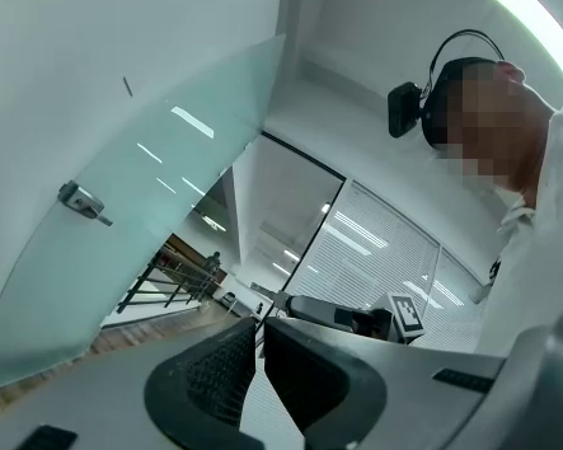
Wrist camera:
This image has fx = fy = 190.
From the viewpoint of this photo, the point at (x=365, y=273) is one hundred forty-two centimetres away.
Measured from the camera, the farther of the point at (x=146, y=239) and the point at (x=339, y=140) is the point at (x=339, y=140).
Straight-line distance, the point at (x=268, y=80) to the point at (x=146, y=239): one hundred thirty-six centimetres.
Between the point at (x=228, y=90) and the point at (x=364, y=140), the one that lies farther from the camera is the point at (x=364, y=140).
